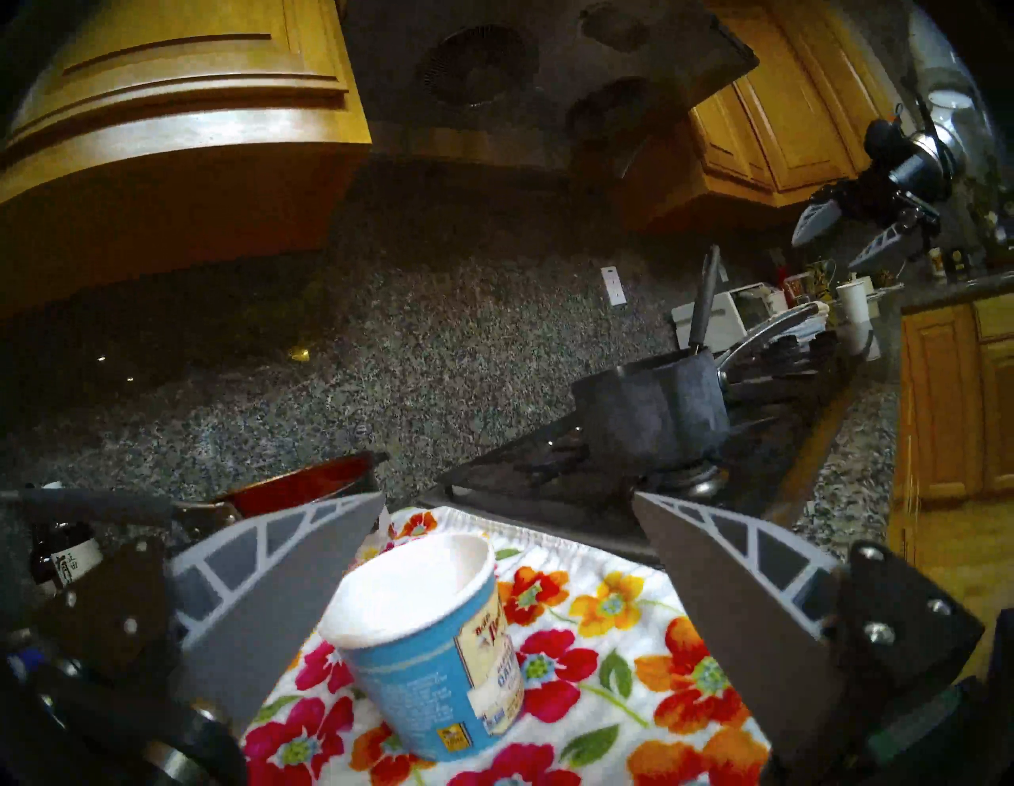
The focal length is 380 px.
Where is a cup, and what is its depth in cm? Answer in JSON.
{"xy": [434, 648], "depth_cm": 14.3}
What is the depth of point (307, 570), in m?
0.078
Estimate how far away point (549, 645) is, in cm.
21.3
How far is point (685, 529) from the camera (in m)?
0.084
